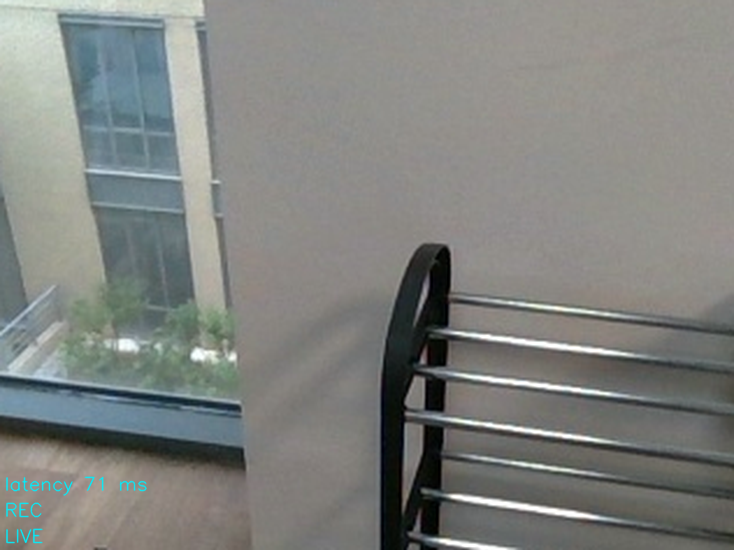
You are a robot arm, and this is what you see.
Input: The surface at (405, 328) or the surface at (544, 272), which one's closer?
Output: The surface at (405, 328)
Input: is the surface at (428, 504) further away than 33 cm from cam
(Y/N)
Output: Y
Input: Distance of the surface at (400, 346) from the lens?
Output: Around 58.3 cm
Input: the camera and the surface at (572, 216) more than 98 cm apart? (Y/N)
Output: N
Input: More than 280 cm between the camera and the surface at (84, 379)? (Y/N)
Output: N
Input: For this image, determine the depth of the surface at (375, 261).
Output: Around 72.8 cm
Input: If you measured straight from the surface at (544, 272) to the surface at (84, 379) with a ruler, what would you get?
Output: Around 105.7 cm
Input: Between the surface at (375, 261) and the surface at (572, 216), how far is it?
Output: Around 15.6 cm
